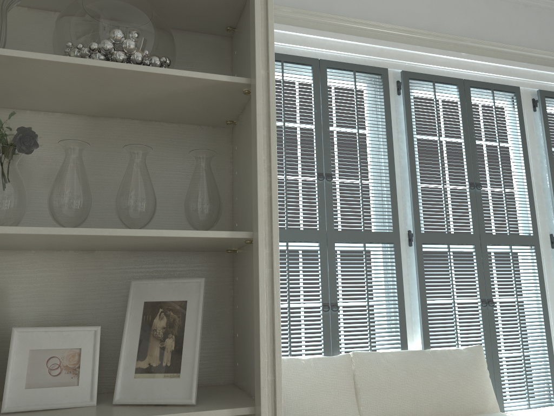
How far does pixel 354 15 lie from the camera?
9.26 ft

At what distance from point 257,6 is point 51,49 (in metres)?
0.66

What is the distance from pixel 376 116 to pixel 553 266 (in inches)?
56.7

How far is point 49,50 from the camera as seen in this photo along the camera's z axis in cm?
145

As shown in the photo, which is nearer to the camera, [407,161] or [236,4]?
[236,4]

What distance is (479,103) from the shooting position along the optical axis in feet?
10.0

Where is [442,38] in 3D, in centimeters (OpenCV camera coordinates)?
(103, -105, 297)

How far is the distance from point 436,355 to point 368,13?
197 cm

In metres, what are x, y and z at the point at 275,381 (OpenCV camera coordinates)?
(0.00, 0.39, 1.09)

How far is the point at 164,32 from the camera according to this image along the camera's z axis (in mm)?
1279

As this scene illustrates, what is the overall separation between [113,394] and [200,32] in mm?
1150

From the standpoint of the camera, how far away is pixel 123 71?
3.86 feet

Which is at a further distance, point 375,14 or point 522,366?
point 375,14

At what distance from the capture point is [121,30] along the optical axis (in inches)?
47.0

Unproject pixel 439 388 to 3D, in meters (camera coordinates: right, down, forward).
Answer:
(0.79, 0.88, 2.34)

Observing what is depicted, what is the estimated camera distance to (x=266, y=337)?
111cm

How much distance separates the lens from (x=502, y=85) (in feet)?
9.97

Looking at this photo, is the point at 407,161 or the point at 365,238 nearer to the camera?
the point at 365,238

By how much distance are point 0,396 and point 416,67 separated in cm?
264

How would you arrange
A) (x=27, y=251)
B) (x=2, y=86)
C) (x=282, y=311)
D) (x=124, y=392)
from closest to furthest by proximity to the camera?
(x=124, y=392) < (x=2, y=86) < (x=27, y=251) < (x=282, y=311)

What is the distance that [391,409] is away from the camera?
7.34 ft

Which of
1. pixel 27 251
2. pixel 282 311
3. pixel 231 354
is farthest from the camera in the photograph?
pixel 282 311

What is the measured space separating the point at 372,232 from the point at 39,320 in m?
1.71
